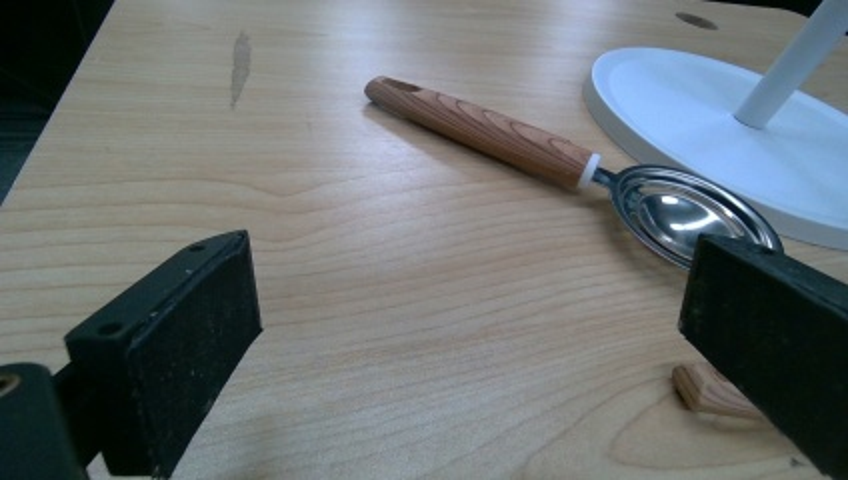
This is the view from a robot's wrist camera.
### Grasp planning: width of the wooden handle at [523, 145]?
roughly 1.8 centimetres

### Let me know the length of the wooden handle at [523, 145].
close to 11.8 centimetres

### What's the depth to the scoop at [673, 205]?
Around 19.2 centimetres.

